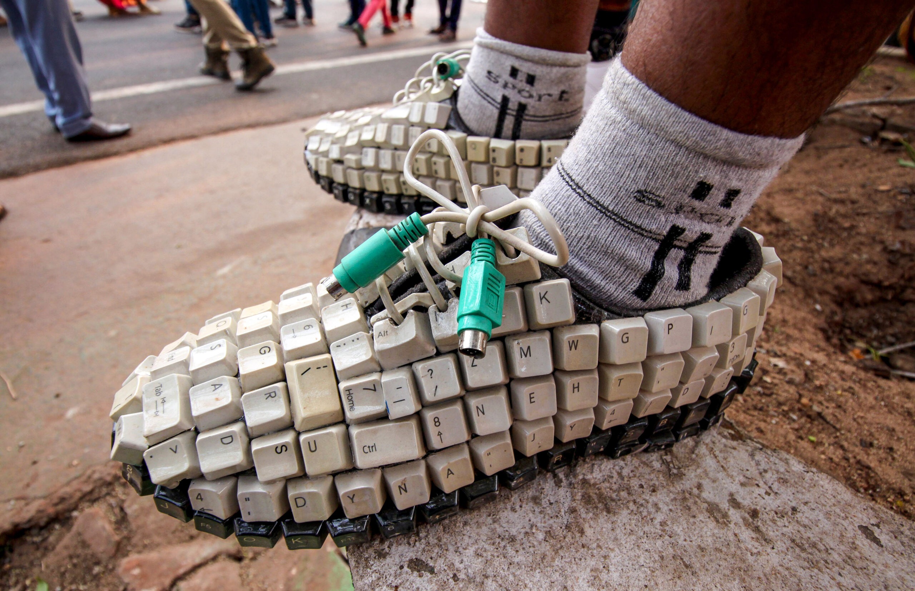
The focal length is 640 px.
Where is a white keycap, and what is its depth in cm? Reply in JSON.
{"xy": [313, 393], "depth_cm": 26.3}
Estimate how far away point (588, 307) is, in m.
0.279
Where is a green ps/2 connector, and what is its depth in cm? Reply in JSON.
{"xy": [479, 299], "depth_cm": 21.9}
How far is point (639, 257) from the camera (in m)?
0.271
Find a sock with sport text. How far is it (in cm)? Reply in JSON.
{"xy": [649, 196], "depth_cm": 26.3}
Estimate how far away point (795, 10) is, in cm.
21.5
